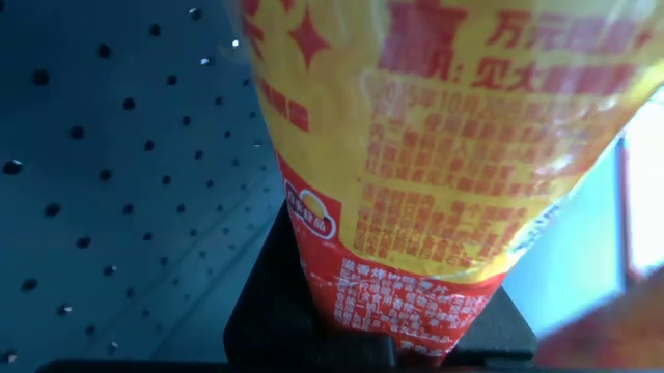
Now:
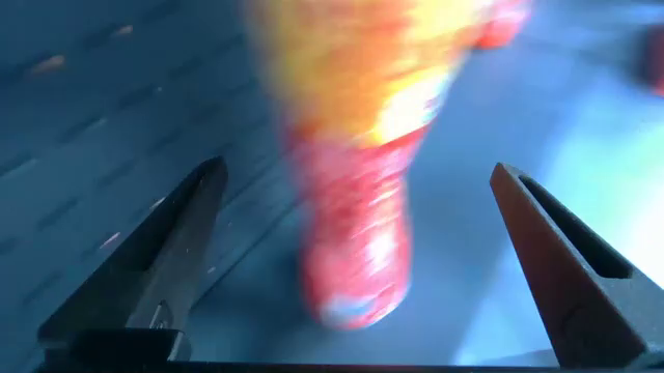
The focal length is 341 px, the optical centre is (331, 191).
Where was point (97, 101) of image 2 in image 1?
[81, 179]
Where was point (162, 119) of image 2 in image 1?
[136, 187]
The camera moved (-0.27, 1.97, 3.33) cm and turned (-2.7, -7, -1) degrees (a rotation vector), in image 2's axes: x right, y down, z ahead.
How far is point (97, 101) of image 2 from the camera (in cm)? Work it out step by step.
Match in image 1: (81, 179)
Lens distortion: small
With the camera's turn undone = (81, 179) rotated by (2.7, 7, 1) degrees = (140, 161)
Disparity in y = 161 - 101 = 60 px
Pixels from centre = 161 - 191 = -30 px
Depth = (focal length · move down - pixels from centre · move ahead) / disparity = (341 · 1.97 - (-30) · 3.33) / 60 = (671.77 - (-99.9)) / 60 = 771.67 / 60 = 12.9 cm
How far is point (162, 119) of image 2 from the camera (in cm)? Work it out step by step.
Match in image 1: (136, 187)
Lens distortion: small
With the camera's turn undone = (136, 187) rotated by (2.7, 7, 1) degrees = (188, 169)
Disparity in y = 169 - 119 = 50 px
Pixels from centre = 169 - 191 = -22 px
Depth = (focal length · move down - pixels from centre · move ahead) / disparity = (341 · 1.97 - (-22) · 3.33) / 50 = (671.77 - (-73.26)) / 50 = 745.03 / 50 = 14.9 cm
